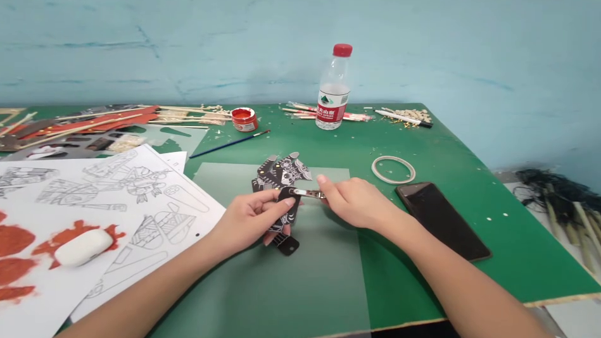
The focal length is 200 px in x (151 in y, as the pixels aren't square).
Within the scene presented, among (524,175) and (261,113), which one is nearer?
(261,113)

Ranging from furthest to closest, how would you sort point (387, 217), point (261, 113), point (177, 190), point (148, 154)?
point (261, 113) > point (148, 154) > point (177, 190) > point (387, 217)

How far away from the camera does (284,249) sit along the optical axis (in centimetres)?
30.6

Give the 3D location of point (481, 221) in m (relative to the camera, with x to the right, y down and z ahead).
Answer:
(0.319, 0.123, 0.342)

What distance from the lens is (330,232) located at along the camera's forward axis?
1.059 feet

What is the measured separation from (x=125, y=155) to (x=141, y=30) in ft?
1.079

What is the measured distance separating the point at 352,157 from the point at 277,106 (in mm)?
288

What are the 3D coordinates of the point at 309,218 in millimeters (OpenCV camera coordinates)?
(15, 107, 340)

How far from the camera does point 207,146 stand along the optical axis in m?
0.445

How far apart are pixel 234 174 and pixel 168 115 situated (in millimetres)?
296

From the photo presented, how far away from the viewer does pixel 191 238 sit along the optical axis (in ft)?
1.053

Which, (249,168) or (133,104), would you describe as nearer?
(249,168)

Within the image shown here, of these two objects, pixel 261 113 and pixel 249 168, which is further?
pixel 261 113

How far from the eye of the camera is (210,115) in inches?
20.08

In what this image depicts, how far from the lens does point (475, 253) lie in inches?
11.64

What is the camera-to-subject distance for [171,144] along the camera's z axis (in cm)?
44.7

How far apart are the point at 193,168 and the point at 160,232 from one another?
0.504 ft

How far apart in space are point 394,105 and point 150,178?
67.3cm

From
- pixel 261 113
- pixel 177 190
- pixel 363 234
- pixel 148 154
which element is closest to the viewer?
pixel 363 234

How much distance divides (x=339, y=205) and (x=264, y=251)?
143mm

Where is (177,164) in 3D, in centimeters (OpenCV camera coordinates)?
(-24.3, -1.3, 41.1)

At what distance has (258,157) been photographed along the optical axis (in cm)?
42.4

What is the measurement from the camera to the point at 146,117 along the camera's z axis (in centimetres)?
48.7
